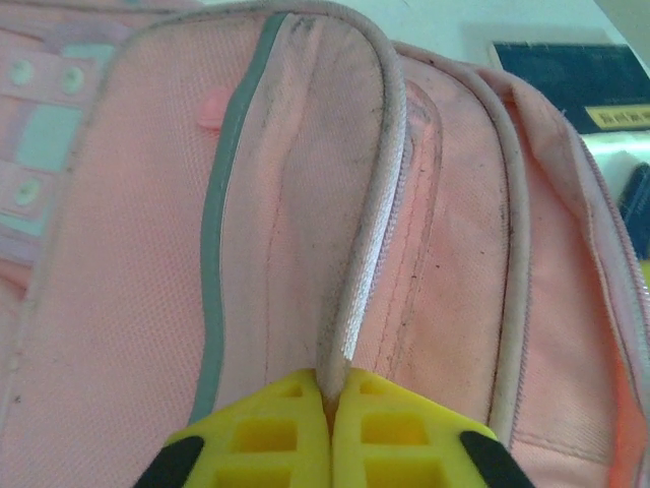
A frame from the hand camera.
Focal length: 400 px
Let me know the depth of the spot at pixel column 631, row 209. 15 inches
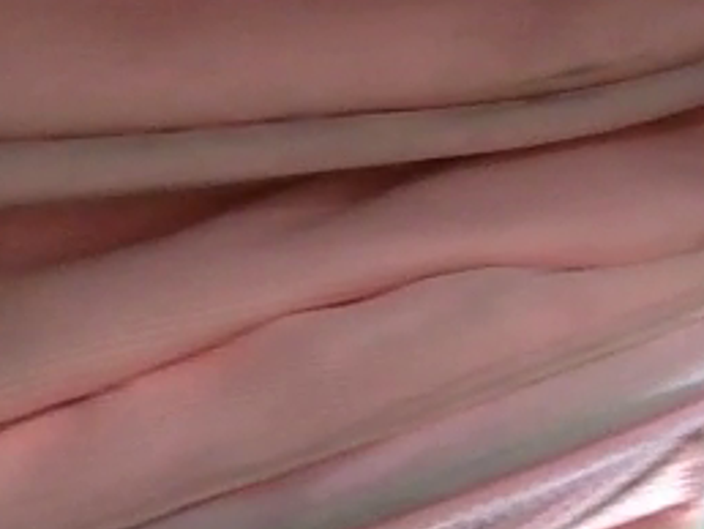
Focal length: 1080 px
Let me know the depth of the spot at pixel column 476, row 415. 5 inches
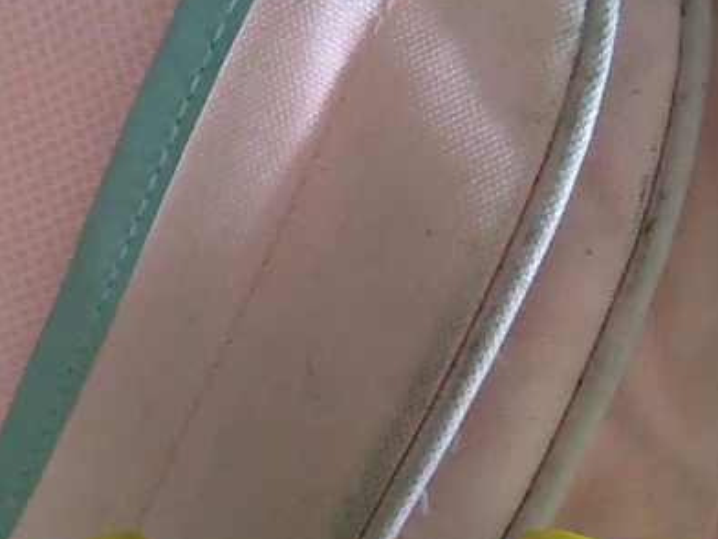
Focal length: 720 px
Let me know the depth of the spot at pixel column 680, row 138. 4 inches
